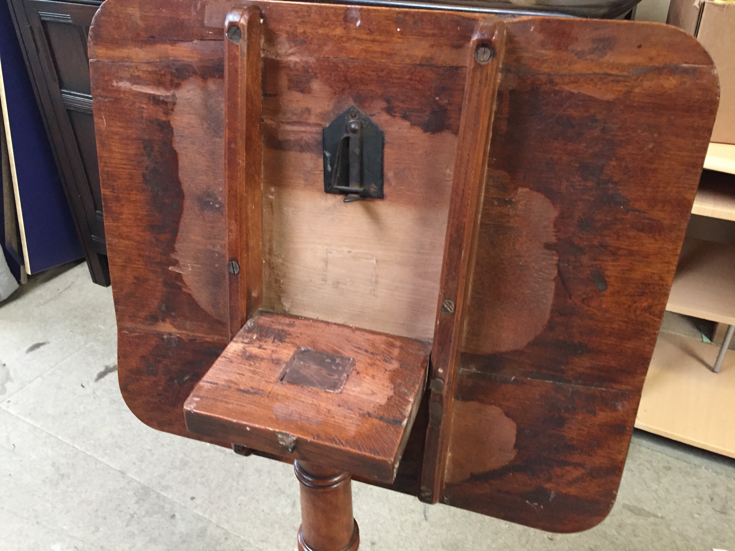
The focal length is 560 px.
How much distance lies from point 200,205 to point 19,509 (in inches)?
41.5

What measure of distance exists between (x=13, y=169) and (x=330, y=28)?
1.75m

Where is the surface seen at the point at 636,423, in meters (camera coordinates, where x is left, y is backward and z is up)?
(-0.72, -1.50, -0.40)

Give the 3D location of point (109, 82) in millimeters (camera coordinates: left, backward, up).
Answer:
(350, -759, 261)

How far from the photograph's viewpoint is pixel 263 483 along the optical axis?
143cm

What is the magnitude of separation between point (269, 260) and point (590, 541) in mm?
1049

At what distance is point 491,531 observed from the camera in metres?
1.32

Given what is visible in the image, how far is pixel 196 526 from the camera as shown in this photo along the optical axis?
1320mm

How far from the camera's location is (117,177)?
31.7 inches

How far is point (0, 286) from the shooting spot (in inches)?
80.5

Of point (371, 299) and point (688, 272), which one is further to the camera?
point (688, 272)

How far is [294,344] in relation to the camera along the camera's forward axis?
73cm

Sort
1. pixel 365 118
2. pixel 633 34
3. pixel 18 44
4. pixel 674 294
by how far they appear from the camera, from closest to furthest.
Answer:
1. pixel 633 34
2. pixel 365 118
3. pixel 674 294
4. pixel 18 44

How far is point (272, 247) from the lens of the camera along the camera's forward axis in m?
0.77

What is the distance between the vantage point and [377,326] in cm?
77

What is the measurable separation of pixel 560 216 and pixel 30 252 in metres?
2.08

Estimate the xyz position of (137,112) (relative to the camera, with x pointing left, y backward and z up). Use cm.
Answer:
(31, -76, 22)

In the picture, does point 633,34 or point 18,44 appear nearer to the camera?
point 633,34

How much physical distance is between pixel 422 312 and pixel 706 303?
1.00m

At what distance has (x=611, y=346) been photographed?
689 mm

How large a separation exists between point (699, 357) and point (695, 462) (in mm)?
349

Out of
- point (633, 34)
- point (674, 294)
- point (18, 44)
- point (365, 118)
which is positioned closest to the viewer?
point (633, 34)

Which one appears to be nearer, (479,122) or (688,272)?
(479,122)
